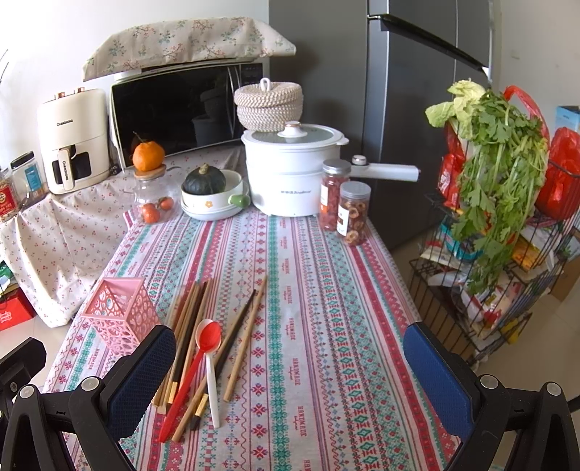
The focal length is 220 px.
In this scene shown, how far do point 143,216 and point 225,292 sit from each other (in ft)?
1.268

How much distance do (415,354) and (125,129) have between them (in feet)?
2.545

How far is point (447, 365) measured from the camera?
0.071 m

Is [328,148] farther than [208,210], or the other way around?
[208,210]

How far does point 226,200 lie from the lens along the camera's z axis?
0.594m

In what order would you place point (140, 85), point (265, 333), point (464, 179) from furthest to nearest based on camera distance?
point (140, 85)
point (265, 333)
point (464, 179)

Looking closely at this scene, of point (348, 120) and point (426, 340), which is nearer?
point (426, 340)

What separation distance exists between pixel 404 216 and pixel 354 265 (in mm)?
555

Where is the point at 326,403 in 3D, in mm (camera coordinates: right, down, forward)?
(42, 192, 281)

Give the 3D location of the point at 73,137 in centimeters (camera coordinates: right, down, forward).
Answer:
(-61.5, -30.0, 52.8)

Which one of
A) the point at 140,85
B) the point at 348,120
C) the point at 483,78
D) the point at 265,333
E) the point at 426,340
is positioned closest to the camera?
the point at 426,340

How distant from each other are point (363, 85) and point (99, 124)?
77.9 cm

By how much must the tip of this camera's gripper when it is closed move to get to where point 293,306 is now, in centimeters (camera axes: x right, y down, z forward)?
(0.1, 6.2, 29.0)

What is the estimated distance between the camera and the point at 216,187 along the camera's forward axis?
1.968 ft

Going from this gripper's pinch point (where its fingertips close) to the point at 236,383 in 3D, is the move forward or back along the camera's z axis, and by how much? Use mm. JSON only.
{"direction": "forward", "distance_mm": 176}

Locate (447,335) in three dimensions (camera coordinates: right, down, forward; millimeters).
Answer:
(364, 215, 528)

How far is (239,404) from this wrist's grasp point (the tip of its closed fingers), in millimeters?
230

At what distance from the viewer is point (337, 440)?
0.784 ft

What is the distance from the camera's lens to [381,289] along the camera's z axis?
0.439 metres

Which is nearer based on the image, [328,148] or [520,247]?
[520,247]

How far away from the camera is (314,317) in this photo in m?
0.399

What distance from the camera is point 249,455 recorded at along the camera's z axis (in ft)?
0.735

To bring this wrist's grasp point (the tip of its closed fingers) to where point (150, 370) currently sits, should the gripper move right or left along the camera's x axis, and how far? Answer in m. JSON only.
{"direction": "left", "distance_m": 0.052}

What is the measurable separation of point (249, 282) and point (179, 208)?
1.163 feet

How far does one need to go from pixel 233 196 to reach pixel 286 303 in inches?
11.48

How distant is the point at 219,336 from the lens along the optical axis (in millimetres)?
358

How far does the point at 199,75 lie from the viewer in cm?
61.5
